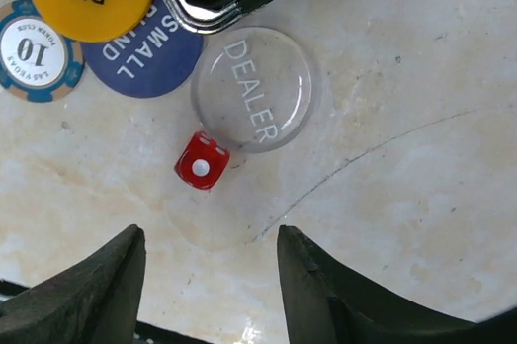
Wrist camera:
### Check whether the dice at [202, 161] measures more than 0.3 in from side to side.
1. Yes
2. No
1. Yes

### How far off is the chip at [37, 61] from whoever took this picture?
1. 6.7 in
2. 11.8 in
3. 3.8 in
1. 6.7 in

